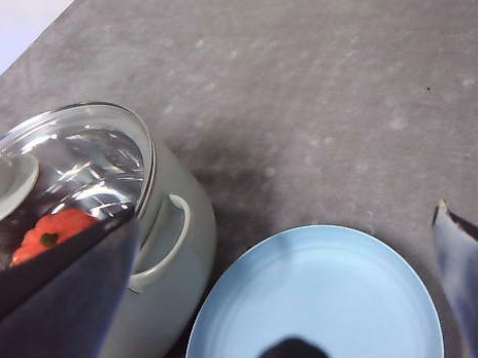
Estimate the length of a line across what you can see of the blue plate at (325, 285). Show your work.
True size ≈ 18.8 cm
Edge pixels: (205, 301), (431, 301)
Apparent size = 431 - 205 = 226 px
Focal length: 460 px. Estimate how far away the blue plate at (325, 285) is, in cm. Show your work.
Depth = focal length * true size / apparent size = 460 * 18.8 / 226 = 38.3 cm
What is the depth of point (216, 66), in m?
0.673
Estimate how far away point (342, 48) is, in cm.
60.4
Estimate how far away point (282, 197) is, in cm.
47.9
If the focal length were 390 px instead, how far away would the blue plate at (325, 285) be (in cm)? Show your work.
Depth = focal length * true size / apparent size = 390 * 18.8 / 226 = 32.4 cm
